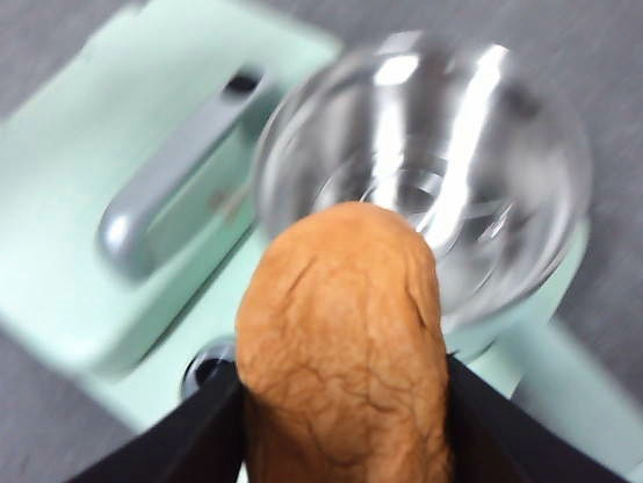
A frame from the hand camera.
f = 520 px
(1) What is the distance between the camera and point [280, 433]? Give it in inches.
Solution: 4.1 in
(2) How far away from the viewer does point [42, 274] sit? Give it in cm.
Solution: 29.7 cm
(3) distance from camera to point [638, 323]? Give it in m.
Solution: 0.343 m
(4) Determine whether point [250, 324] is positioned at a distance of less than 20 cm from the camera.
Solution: yes
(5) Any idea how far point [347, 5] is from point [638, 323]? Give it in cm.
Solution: 37.4 cm
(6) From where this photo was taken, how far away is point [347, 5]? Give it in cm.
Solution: 50.4 cm
